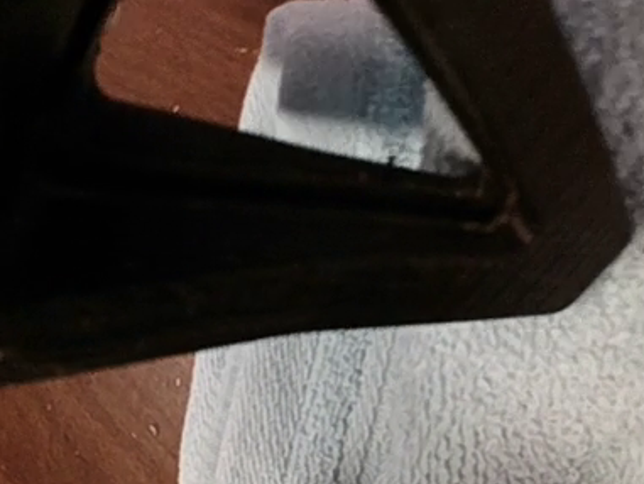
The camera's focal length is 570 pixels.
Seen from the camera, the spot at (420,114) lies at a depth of 10.2 centimetres.
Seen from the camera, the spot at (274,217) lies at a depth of 5.0 centimetres.
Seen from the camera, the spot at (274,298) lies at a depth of 4.8 centimetres.
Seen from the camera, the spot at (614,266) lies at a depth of 8.4 centimetres.
